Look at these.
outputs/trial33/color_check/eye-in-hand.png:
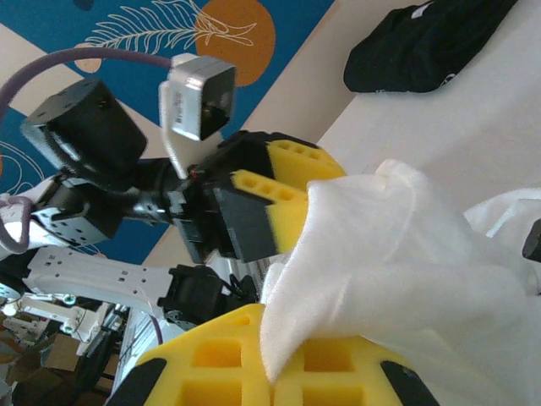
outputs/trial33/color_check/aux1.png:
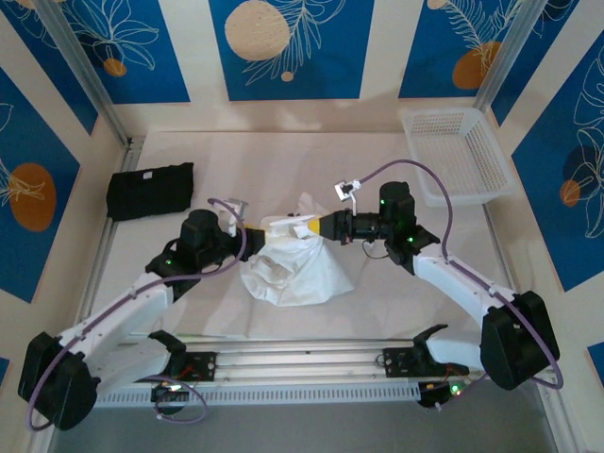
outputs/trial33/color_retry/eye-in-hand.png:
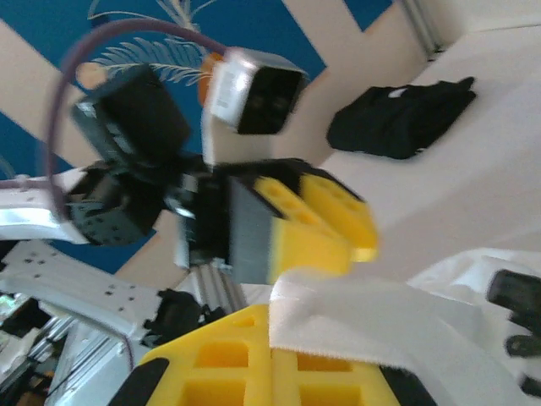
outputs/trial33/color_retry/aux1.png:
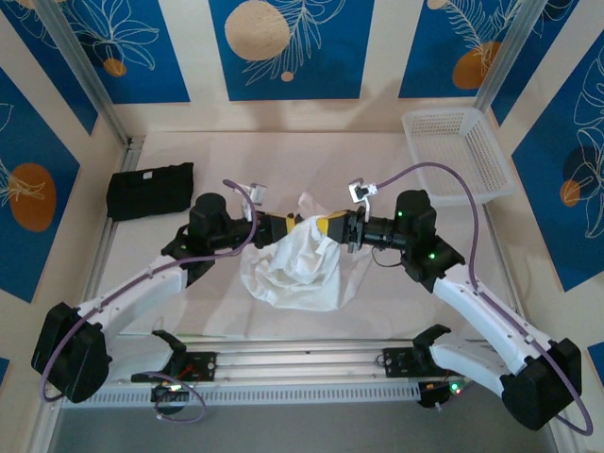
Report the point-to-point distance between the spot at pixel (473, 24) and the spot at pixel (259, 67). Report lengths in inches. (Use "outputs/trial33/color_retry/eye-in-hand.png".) 28.2 inches
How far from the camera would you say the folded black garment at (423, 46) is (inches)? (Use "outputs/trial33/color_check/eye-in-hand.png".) 17.2 inches
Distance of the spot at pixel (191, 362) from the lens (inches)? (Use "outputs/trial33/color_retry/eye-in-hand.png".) 2.5 inches
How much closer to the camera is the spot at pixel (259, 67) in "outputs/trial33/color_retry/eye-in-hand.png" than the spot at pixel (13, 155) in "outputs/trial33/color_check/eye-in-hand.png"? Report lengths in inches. 18.3 inches
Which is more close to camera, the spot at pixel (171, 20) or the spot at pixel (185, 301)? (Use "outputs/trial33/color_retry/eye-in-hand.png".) the spot at pixel (185, 301)
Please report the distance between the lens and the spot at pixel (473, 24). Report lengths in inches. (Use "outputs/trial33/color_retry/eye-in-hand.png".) 26.4 inches
